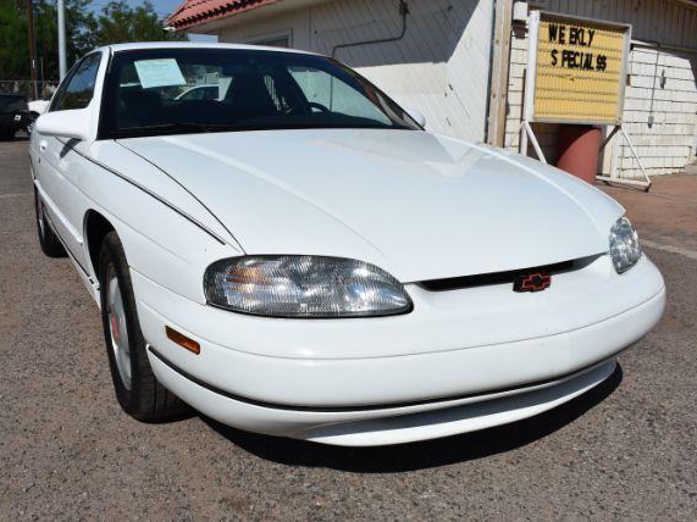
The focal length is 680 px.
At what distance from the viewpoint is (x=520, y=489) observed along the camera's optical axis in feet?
7.16

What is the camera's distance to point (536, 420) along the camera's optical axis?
2602 mm

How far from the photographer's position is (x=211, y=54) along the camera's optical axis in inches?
136

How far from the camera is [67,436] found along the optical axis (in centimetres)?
248

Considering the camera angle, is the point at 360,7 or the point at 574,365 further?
the point at 360,7

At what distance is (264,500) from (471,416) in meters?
0.69

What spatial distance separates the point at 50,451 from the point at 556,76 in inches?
291

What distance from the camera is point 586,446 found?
8.04 ft

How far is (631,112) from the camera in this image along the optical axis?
10066 millimetres

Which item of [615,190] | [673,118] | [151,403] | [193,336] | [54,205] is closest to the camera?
[193,336]

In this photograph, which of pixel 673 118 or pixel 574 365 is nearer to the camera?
pixel 574 365

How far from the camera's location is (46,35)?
53.2 m

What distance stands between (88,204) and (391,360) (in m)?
1.62

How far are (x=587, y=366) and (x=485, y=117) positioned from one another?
6482 mm

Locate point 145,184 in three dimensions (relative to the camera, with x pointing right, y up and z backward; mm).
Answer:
(-685, 258, -2295)

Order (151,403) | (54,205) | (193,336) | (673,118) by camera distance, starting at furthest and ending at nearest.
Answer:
(673,118), (54,205), (151,403), (193,336)

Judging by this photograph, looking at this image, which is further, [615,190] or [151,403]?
[615,190]

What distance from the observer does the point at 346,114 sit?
139 inches

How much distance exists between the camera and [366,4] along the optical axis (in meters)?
9.88

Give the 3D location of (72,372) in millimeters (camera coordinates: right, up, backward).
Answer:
(-1232, -499, -3027)

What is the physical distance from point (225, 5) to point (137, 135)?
32.5ft

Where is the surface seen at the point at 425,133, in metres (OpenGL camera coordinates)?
(0.39, 0.65, -3.48)

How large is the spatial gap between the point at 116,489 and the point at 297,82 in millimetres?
2269
